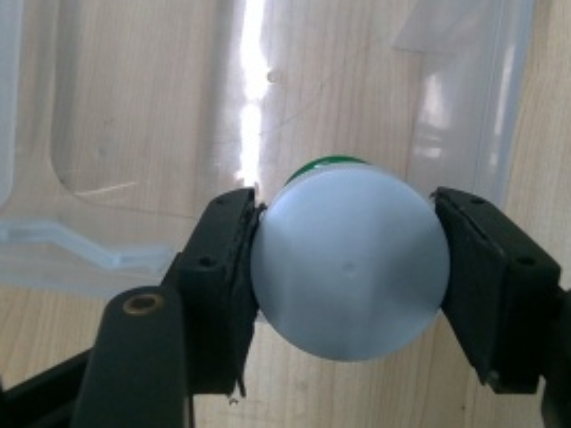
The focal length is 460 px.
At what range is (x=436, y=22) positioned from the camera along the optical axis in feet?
0.674

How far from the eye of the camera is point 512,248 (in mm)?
74

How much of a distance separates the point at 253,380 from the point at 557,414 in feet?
0.612

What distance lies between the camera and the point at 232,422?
0.242m

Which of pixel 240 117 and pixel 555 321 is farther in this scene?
pixel 240 117

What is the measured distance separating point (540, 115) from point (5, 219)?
267 millimetres

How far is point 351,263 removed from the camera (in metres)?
0.083

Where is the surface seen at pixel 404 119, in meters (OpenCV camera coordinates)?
(0.056, -0.044, 0.213)

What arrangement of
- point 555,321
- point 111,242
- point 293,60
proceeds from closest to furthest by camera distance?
point 555,321 → point 293,60 → point 111,242

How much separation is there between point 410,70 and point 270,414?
18.4cm

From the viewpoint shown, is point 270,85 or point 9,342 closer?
point 270,85

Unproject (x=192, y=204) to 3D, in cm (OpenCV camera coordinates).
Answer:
(-4.6, -0.5, 22.8)

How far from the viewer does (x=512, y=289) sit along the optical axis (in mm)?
70

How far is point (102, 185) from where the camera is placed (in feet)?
0.757

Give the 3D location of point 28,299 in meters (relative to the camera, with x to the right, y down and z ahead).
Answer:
(-0.133, 0.044, 0.243)

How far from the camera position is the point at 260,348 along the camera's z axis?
0.235 m

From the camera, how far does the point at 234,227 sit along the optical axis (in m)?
0.086

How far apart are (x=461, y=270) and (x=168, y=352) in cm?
5.4

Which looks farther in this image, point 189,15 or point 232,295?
point 189,15

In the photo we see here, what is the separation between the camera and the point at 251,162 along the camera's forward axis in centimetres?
22.2

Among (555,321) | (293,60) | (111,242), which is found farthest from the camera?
(111,242)

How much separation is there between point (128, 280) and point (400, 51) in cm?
17.3

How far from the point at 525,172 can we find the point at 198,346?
7.46 inches
